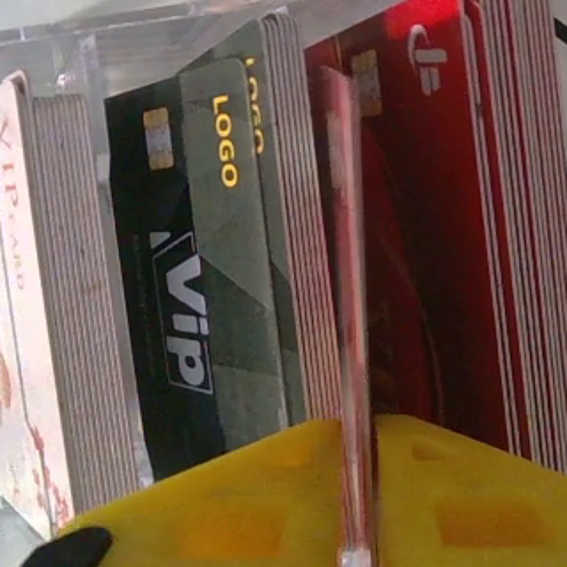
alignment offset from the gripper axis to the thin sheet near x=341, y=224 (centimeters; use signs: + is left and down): [0.2, -2.1]
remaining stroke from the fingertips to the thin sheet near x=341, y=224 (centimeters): 2.6
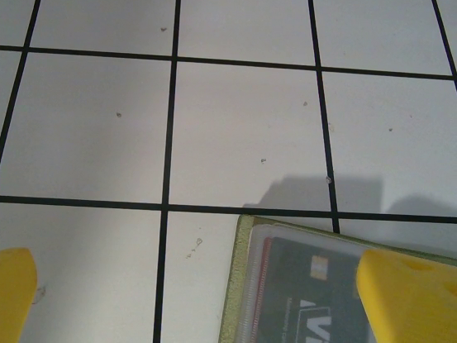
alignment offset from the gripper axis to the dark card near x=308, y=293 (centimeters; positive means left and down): [-6.1, 7.6]
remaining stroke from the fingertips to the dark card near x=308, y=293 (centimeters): 5.2
